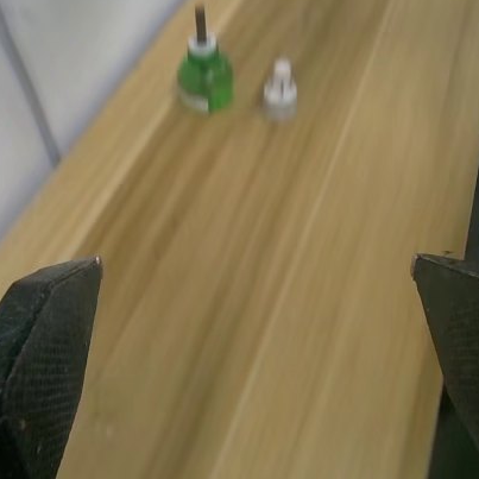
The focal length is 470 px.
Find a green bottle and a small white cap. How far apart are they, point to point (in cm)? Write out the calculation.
Green bottle: pixel (206, 77), depth ≈ 34.9 cm
Small white cap: pixel (281, 92), depth ≈ 35.1 cm
Gap across the image ≈ 5.7 cm
Depth gap = 35.1 - 34.9 = 0.2 cm
Distance = √(gap across the image² + depth gap²) = √(5.7² + 0.2²) = 5.7 cm
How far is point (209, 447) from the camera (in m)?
0.24
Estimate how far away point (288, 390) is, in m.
0.25
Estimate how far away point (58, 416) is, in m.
0.08
